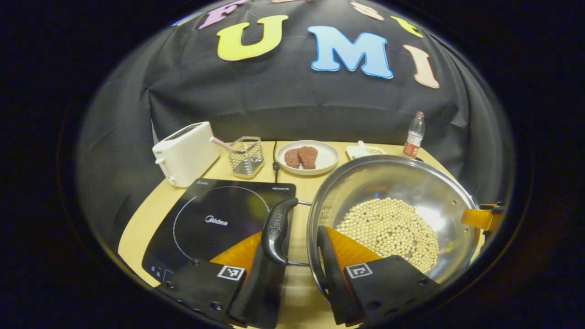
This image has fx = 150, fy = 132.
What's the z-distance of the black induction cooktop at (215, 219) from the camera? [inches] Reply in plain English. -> The camera is separated from the black induction cooktop at (215, 219) by 9.3 inches.
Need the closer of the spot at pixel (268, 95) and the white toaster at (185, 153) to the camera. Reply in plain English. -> Of the two, the spot at pixel (268, 95) and the white toaster at (185, 153), the one nearest the camera is the white toaster at (185, 153).
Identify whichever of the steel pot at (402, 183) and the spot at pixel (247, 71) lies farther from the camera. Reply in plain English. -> Of the steel pot at (402, 183) and the spot at pixel (247, 71), the one sitting further away is the spot at pixel (247, 71).
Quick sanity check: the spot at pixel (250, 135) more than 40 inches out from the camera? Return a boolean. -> False
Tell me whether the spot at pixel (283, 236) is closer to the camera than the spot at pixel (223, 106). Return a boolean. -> True
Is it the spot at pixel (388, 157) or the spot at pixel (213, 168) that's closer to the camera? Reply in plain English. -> Looking at the spot at pixel (388, 157) and the spot at pixel (213, 168), what sits nearer the lens is the spot at pixel (388, 157).
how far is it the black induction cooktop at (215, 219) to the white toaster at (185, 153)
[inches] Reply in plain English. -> The segment joining the black induction cooktop at (215, 219) and the white toaster at (185, 153) has a length of 11.0 inches.
